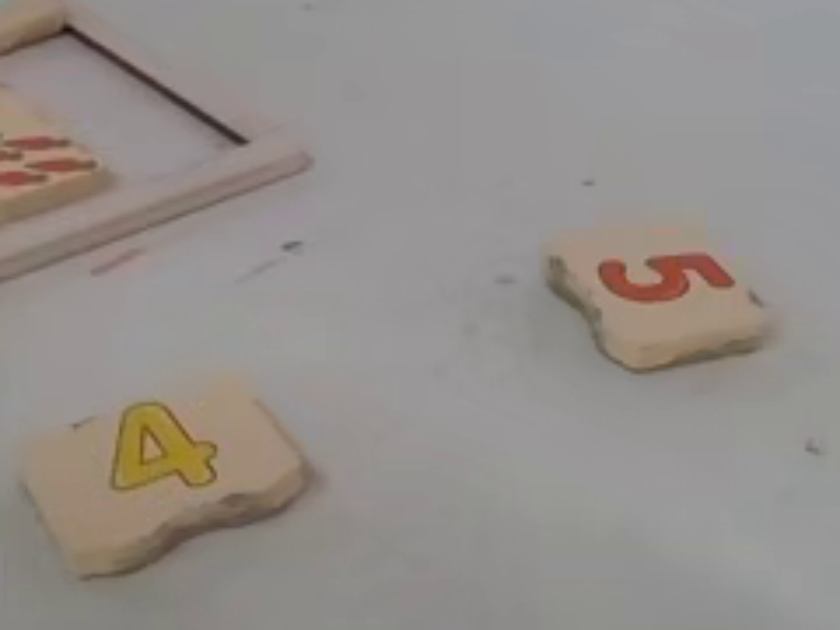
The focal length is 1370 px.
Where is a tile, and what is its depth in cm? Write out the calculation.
Pixel: (124, 484)
Edges: (42, 520), (279, 424)
Span in pixels = √((279 − 42)² + (520 − 424)²) = 256 px
Physical span ≈ 3.7 cm
Distance = focal length × physical span ÷ span in pixels = 1370 × 3.7 ÷ 256 = 19.8 cm
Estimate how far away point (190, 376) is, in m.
0.22
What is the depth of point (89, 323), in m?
0.23
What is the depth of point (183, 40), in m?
0.31
